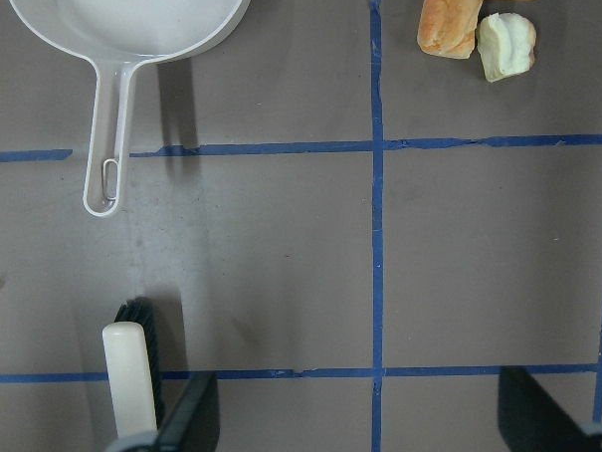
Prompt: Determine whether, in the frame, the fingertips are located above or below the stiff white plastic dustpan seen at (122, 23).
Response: Below.

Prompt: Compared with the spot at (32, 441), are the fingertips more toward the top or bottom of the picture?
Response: Top.

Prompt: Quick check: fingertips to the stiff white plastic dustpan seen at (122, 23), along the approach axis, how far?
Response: About 30.0 cm.

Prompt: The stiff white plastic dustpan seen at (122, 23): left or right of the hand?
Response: Left.

